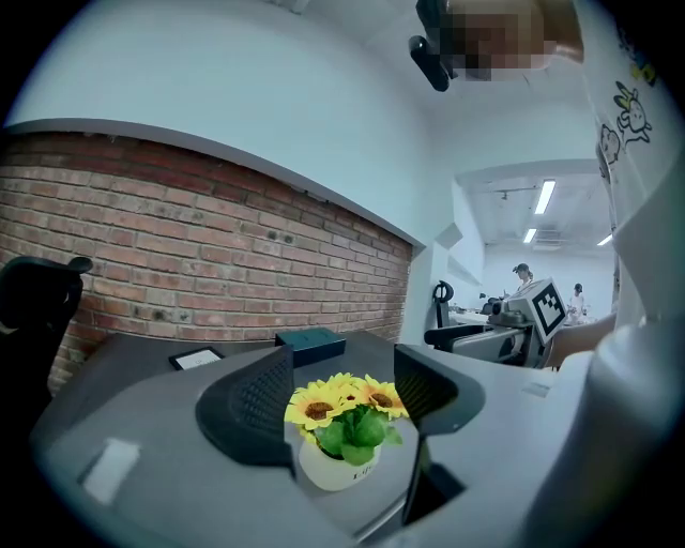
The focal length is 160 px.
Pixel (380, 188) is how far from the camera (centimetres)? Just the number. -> 81.5
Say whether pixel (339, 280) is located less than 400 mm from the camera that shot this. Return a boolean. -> false
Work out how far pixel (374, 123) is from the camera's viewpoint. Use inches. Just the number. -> 29.9
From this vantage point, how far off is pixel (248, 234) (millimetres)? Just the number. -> 548
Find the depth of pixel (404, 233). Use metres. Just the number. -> 1.033
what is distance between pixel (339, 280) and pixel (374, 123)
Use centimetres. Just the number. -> 95.8
